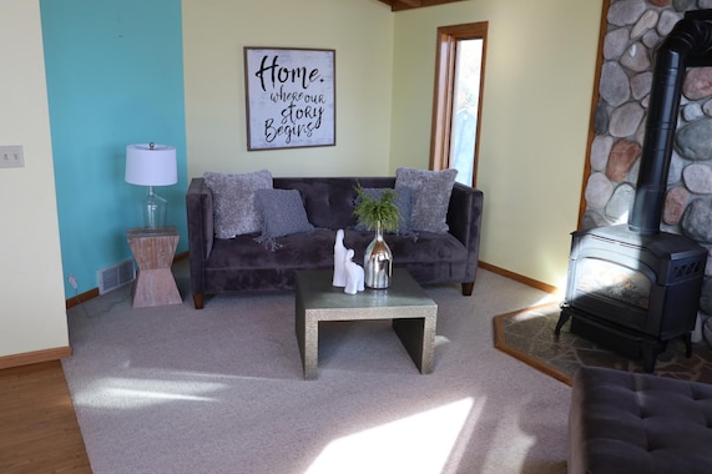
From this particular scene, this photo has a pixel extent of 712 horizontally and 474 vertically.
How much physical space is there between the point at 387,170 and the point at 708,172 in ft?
11.2

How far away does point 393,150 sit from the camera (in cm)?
644

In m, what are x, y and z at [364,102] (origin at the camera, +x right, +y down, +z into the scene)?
(0.09, -1.36, 6.19)

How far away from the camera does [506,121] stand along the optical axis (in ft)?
16.3

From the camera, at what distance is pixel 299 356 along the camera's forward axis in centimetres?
351

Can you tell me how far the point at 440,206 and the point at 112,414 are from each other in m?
2.76

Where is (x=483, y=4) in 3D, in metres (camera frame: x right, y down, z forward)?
(1.05, -1.91, 5.02)

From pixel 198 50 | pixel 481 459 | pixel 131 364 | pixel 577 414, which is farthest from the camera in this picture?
pixel 198 50

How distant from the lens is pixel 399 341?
3739mm

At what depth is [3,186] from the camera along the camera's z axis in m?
3.09

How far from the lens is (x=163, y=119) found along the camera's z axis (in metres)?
4.94

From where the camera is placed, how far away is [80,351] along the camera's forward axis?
351 cm

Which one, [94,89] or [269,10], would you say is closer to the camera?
[94,89]

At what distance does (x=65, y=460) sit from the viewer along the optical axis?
2.50 m

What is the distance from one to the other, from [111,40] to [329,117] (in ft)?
7.29

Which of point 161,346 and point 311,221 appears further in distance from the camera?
point 311,221

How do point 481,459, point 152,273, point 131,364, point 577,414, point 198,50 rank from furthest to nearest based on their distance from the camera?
point 198,50, point 152,273, point 131,364, point 481,459, point 577,414

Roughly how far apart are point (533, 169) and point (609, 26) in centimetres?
116

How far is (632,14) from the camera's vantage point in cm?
391

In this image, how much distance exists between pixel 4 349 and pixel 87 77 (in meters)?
1.93

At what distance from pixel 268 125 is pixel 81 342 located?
8.93 feet

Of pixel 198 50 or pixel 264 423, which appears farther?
pixel 198 50

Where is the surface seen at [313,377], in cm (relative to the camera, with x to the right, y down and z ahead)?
(-22, 74, 323)
